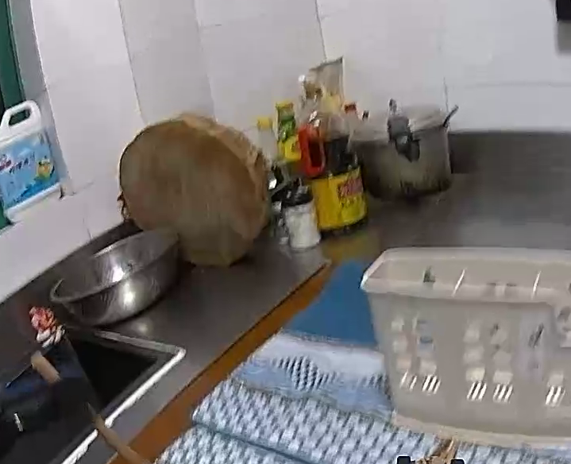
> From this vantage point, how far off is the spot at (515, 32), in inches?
38.7 in
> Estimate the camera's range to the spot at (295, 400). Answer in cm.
48.4 cm
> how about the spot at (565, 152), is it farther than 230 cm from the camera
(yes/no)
no
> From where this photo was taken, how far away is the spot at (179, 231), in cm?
101.0 cm
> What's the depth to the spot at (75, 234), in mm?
1049 mm
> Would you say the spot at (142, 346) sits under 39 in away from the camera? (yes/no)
yes
